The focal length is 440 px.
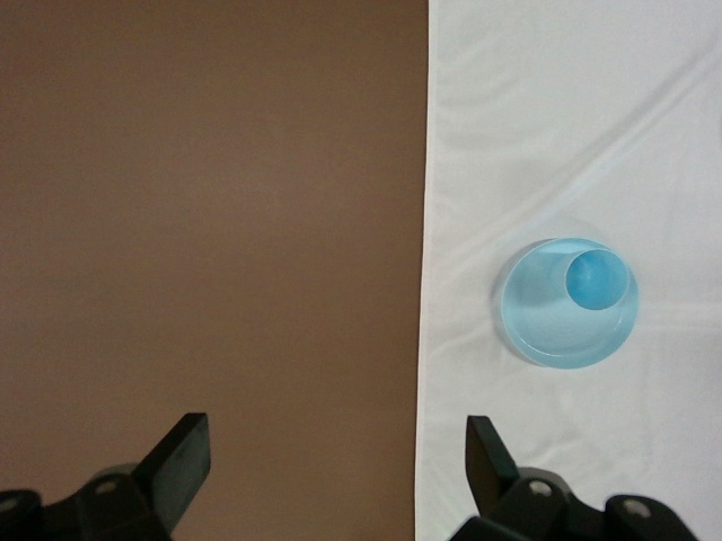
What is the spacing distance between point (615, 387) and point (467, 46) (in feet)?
1.696

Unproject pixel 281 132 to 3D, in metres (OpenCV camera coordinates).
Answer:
(-0.117, -0.202, 0.615)

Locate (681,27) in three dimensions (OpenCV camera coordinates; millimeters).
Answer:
(407, -318, 557)

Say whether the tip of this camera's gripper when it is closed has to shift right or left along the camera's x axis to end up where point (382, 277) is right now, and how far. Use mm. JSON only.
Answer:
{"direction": "right", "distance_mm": 37}

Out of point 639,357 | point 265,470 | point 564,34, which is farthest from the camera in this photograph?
point 265,470

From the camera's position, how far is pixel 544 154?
0.590 m

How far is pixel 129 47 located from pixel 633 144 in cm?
71.2

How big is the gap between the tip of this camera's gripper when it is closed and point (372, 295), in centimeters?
47.0

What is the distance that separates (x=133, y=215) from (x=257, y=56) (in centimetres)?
29.4

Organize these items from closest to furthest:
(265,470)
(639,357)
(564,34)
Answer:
1. (564,34)
2. (639,357)
3. (265,470)

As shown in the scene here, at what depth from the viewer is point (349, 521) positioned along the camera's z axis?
0.677 meters

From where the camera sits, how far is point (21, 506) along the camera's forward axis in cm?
9.7

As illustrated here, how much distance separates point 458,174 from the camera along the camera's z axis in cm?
60.2

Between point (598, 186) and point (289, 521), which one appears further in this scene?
point (289, 521)

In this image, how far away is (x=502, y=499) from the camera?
10.3cm

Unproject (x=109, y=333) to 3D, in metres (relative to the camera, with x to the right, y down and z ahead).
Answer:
(-0.394, 0.089, 0.672)

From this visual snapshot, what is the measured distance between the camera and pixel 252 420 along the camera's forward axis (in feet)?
2.199

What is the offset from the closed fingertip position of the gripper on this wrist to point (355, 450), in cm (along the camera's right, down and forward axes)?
(-0.3, 20.4, 49.8)

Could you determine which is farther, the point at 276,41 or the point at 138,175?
the point at 138,175

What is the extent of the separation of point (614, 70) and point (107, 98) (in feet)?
2.308

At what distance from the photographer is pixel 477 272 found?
2.022ft

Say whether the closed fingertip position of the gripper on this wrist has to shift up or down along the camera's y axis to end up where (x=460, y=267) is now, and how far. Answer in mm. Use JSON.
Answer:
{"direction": "up", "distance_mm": 73}

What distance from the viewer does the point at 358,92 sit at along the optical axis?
1.968 feet

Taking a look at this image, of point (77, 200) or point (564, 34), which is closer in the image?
point (564, 34)

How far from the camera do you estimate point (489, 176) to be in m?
0.599

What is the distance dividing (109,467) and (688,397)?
0.884 meters

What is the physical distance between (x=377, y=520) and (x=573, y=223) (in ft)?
1.738
